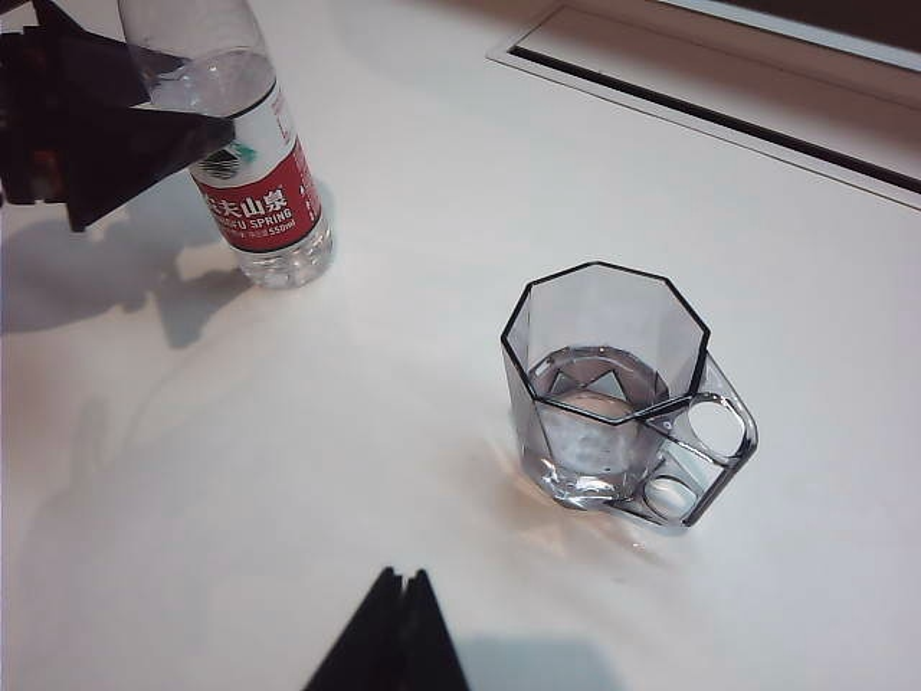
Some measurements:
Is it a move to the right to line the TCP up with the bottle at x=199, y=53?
no

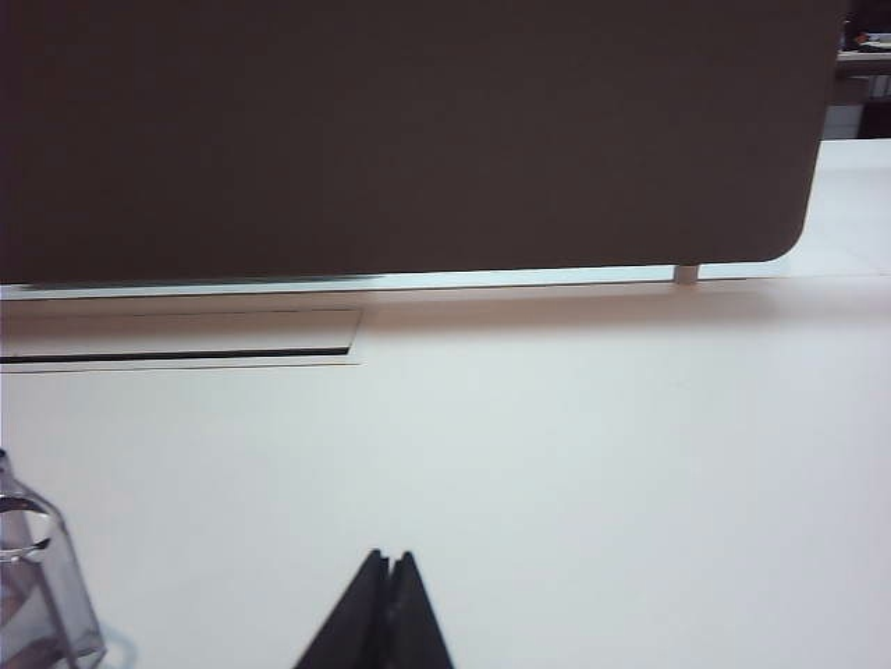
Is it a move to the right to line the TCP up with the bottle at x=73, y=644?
no

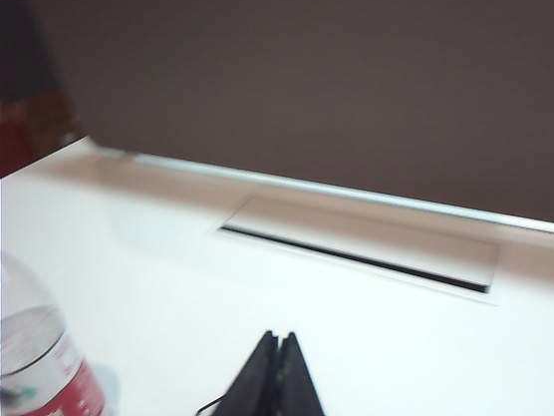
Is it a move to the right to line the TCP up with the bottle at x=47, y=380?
no

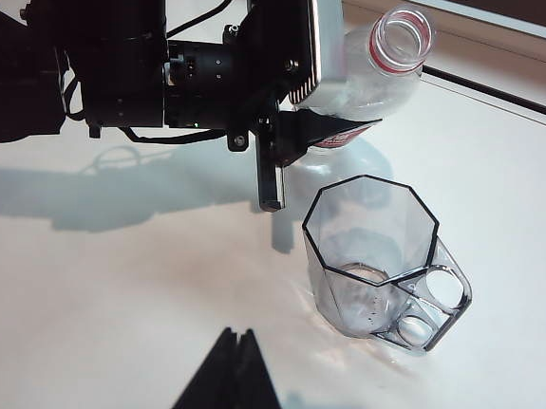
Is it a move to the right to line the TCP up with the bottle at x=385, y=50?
yes

